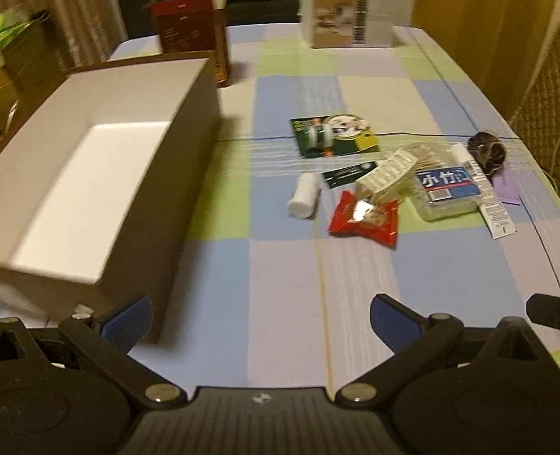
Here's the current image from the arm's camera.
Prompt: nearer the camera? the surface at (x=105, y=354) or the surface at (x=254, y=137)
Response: Going with the surface at (x=105, y=354).

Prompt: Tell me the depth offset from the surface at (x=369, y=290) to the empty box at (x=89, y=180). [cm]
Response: 9.6 centimetres behind.

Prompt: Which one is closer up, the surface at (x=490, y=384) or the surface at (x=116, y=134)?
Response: Closer: the surface at (x=490, y=384)

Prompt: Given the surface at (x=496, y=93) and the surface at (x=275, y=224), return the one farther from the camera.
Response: Farther: the surface at (x=496, y=93)

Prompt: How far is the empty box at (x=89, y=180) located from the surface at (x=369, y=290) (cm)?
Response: About 38.8 centimetres, straight-line.

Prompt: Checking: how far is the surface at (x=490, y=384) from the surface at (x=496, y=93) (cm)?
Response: I'd say 118.7 centimetres.

